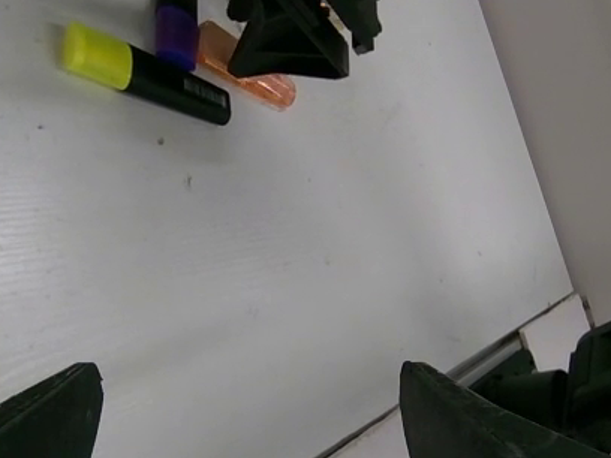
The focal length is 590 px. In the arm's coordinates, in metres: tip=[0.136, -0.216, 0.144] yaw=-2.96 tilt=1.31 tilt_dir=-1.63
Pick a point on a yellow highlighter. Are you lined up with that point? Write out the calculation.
Yellow highlighter: pixel (96, 56)
Where the gripper would land, going straight down: (34, 430)
Gap right in the image ~ 0.002 m
Gap up in the image ~ 0.188 m
Image right, in the arm's axes = (cos(yaw), sin(yaw)) = (cos(-2.96), sin(-2.96)) = (-0.984, -0.181)
Image up, in the arm's axes = (-sin(yaw), cos(yaw)) = (0.181, -0.984)
Move = gap right * image right + gap up * image up = 0.002 * (-0.984, -0.181) + 0.188 * (0.181, -0.984) = (0.032, -0.185) m
Goal = tip + move = (0.136, -0.216) + (0.032, -0.185) = (0.168, -0.401) m
Distance to move = sqrt(0.032**2 + (-0.185)**2) = 0.188 m
Lined up (within 0.02 m)? 0.188 >= 0.02, so no
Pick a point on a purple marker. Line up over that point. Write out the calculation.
Purple marker: pixel (177, 11)
Where the gripper would land, going straight down: (34, 430)
Gap right in the image ~ 0.046 m
Gap up in the image ~ 0.246 m
Image right, in the arm's axes = (cos(yaw), sin(yaw)) = (cos(-2.96), sin(-2.96)) = (-0.984, -0.181)
Image up, in the arm's axes = (-sin(yaw), cos(yaw)) = (0.181, -0.984)
Move = gap right * image right + gap up * image up = 0.046 * (-0.984, -0.181) + 0.246 * (0.181, -0.984) = (-0.001, -0.250) m
Goal = tip + move = (0.136, -0.216) + (-0.001, -0.250) = (0.135, -0.466) m
Distance to move = sqrt((-0.001)**2 + (-0.250)**2) = 0.250 m
Already lined up (within 0.02 m)? 0.250 >= 0.02, so no
